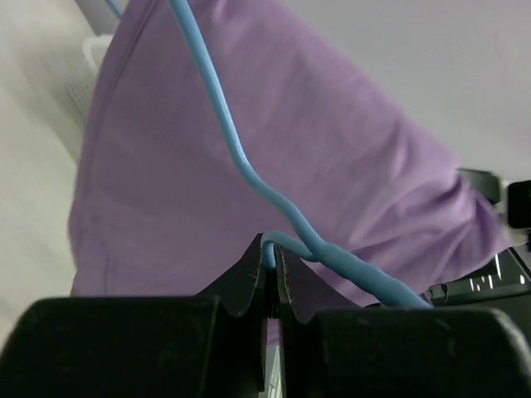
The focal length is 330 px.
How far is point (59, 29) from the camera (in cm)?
59.5
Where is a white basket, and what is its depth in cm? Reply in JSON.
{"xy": [81, 82], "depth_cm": 54.8}
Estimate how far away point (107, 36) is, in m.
0.555
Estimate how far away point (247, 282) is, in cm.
8.8
